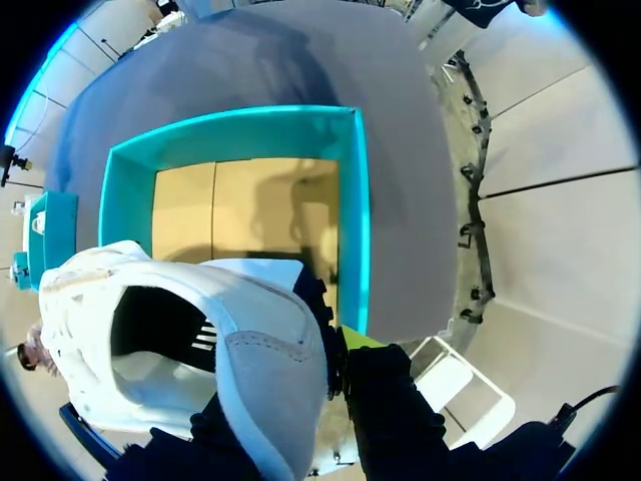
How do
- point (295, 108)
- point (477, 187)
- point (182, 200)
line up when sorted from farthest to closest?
1. point (477, 187)
2. point (182, 200)
3. point (295, 108)

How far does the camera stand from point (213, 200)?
0.326 metres

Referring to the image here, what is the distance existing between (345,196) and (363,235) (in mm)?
102

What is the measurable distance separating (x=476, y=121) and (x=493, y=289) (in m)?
1.307

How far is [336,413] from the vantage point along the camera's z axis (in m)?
1.135

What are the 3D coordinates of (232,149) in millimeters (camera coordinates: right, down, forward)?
(-132, -148, 285)

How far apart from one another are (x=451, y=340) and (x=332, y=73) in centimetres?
160.0

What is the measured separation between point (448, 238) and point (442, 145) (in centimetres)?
19.2

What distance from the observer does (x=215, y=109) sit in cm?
32.2

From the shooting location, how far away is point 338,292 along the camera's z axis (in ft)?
1.106

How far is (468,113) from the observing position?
1141 mm

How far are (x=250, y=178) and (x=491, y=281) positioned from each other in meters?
1.639

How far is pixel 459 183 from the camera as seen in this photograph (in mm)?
1150

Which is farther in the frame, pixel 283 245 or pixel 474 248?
pixel 474 248

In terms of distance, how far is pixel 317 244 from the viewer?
331 mm

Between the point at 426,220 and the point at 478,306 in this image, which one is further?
the point at 478,306

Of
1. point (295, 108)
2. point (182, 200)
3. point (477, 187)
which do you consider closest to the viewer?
point (295, 108)

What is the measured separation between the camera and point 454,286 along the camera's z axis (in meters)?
0.354

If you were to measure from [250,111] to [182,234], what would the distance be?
251 millimetres

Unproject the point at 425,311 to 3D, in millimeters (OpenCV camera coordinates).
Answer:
(202, 124, 352)

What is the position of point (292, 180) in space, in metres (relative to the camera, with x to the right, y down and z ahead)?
(-0.041, -0.104, 0.330)

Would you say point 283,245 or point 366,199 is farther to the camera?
point 283,245

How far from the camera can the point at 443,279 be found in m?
0.352
